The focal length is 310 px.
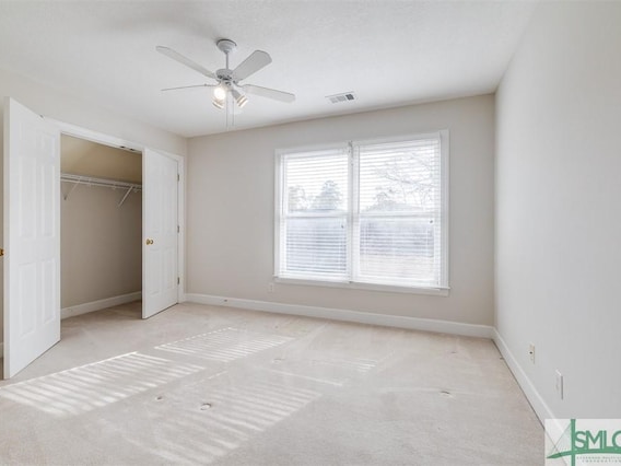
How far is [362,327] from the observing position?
3.70m

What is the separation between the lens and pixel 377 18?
2168 mm

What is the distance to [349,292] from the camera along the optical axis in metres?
3.95

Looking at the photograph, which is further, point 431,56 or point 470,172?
point 470,172

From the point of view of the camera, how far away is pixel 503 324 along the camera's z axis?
2939 millimetres

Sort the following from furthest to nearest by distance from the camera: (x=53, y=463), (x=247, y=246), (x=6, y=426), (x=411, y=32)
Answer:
(x=247, y=246) > (x=411, y=32) > (x=6, y=426) > (x=53, y=463)

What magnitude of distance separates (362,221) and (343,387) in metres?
2.07

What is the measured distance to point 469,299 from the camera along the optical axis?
11.3 feet

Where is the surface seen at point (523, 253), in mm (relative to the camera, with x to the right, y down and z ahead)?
(1578, 151, 2341)

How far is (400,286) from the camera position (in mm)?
3669

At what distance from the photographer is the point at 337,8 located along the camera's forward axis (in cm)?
208

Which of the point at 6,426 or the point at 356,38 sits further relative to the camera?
the point at 356,38

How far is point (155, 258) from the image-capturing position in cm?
427

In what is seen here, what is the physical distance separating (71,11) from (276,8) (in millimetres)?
1392

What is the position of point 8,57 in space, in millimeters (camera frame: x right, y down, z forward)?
(-2580, -1496, 2645)

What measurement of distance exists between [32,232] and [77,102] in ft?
5.22

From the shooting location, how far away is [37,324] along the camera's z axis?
9.19 feet

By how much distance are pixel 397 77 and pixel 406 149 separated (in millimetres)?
898

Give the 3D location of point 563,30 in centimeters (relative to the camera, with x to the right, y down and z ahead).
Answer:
(134, -107, 167)

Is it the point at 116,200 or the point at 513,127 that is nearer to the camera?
the point at 513,127

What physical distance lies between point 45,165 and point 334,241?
3.11m

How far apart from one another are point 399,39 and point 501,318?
2.65m

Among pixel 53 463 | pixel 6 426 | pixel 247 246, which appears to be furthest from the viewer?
pixel 247 246
